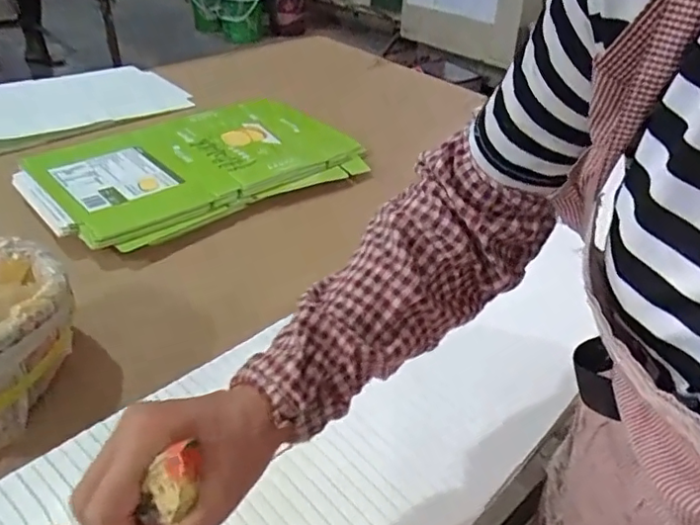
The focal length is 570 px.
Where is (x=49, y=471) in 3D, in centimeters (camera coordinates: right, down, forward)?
(-25.3, 17.6, 49.7)

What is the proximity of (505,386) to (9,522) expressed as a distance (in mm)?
457

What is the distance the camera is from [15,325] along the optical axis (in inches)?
21.02

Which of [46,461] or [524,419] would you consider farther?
[524,419]

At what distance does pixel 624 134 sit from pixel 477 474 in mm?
360

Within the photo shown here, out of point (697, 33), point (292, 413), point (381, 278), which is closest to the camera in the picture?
point (697, 33)

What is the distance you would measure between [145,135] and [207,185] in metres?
0.241

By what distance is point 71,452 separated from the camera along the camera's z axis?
0.513 meters

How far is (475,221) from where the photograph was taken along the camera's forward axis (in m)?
0.381

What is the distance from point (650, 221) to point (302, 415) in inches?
8.47

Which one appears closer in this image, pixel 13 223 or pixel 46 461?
pixel 46 461

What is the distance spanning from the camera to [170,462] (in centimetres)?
28.2

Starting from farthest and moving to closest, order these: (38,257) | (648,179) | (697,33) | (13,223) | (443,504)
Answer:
(13,223)
(38,257)
(443,504)
(648,179)
(697,33)

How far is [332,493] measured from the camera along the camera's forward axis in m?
0.486

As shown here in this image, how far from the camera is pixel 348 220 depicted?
2.019 metres

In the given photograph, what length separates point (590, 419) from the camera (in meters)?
0.402

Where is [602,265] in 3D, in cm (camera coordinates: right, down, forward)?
(11.9, 0.1, 26.3)

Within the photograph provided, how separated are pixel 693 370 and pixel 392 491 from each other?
0.324 m

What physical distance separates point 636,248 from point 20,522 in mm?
483

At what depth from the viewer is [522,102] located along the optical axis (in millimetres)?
332

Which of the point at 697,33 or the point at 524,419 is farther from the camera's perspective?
the point at 524,419

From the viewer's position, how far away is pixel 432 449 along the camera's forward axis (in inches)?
20.95

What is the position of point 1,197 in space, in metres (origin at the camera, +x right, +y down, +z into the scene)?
(-0.611, -0.115, 1.019)
